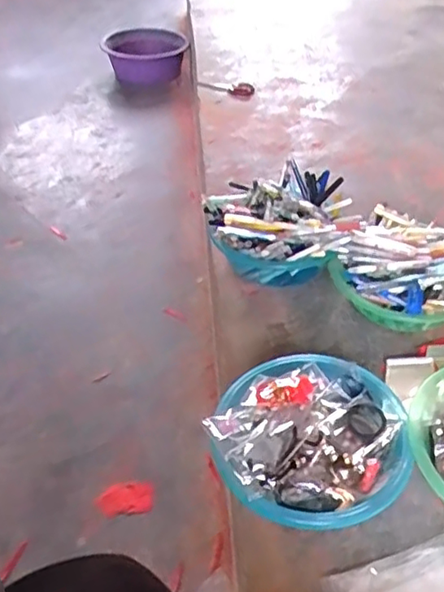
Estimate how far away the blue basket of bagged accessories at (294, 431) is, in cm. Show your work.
Endpoints: (202, 423), (405, 423)
Physical span ≈ 23.5 cm
Span in the image = 405 − 202 = 203 px
Focal length ≈ 600 px
Depth = focal length × physical span / span in the image = 600 × 23.5 / 203 = 69.5 cm
